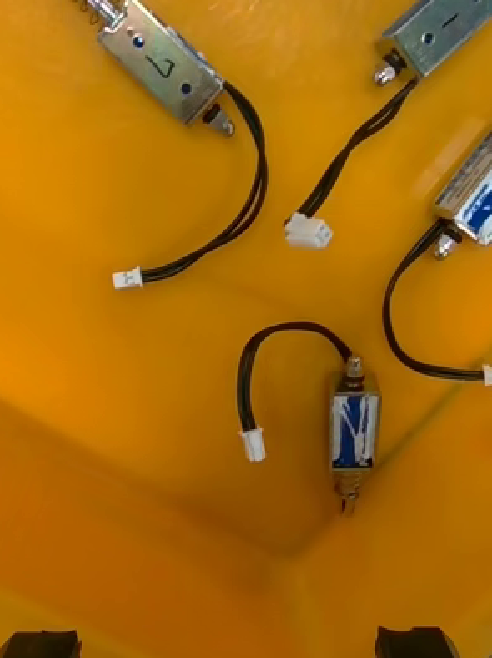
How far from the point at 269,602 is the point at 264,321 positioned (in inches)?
3.74

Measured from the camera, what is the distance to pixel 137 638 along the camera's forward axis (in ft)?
0.54

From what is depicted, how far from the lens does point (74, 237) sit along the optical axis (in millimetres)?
185

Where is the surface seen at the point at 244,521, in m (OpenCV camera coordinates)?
(-0.001, 0.069, 0.232)

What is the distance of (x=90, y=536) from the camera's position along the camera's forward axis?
18.5 cm

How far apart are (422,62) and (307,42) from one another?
0.03 metres

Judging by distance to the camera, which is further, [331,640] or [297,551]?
[297,551]

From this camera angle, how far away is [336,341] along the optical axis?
0.21 metres

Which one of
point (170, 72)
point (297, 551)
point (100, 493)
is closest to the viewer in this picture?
point (170, 72)

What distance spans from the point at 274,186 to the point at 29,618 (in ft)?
0.42

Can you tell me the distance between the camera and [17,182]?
177 millimetres

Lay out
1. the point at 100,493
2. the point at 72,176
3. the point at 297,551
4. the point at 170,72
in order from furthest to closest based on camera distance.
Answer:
the point at 297,551
the point at 100,493
the point at 72,176
the point at 170,72

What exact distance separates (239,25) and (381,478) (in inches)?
5.96

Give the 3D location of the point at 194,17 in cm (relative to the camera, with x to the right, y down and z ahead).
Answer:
(-1.3, -7.9, 16.8)

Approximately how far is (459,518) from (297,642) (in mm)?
66

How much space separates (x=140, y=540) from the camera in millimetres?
199

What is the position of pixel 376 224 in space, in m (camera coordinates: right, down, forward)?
(0.038, -0.031, 0.195)

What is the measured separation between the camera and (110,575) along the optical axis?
178 mm

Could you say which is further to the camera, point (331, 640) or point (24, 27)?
point (331, 640)

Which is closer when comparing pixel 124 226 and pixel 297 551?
pixel 124 226

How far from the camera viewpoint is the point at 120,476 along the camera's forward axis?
8.49 inches

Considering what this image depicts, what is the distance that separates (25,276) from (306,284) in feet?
0.27

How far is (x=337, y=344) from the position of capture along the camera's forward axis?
0.21 metres
